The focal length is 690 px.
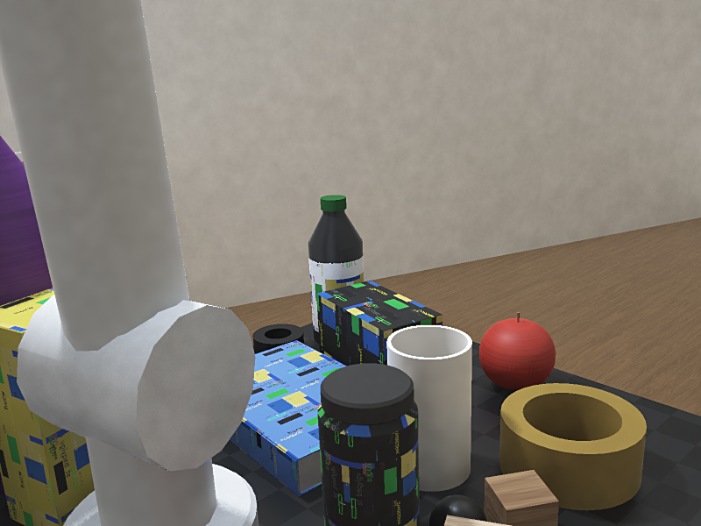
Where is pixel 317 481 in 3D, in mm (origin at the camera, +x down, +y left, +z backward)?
(177, 27, -555)

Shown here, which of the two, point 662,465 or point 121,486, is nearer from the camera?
point 121,486

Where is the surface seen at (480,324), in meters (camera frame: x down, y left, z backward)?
(0.259, -0.545, -2.879)

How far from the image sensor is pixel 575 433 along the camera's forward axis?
59.5cm

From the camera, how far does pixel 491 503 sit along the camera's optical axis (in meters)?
0.485

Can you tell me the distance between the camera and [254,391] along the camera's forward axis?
64.5 centimetres

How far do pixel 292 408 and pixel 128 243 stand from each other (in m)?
0.279

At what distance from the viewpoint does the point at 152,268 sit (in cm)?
39.3

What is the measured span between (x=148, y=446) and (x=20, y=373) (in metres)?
0.108

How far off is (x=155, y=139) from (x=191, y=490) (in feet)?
0.733

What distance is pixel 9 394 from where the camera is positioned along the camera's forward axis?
18.89 inches

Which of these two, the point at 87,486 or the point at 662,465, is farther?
the point at 662,465

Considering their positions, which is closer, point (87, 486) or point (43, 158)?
point (43, 158)

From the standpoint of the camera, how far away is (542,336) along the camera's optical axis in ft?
2.200

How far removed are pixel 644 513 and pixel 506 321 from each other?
231 mm

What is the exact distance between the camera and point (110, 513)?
1.431 feet

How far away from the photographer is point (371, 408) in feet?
1.367
